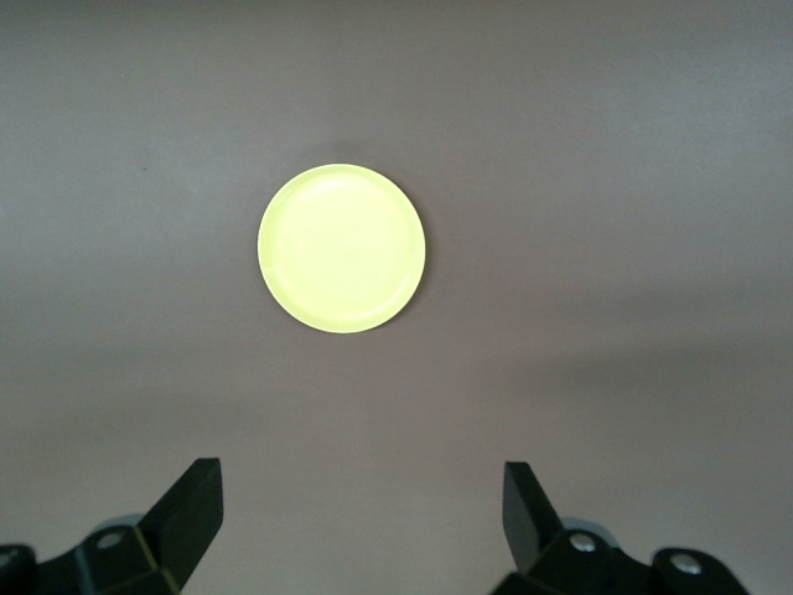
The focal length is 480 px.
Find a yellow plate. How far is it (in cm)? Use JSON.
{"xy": [342, 251], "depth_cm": 54.2}
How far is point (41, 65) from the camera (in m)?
0.53
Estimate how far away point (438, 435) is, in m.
0.58
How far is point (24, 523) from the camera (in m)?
0.64
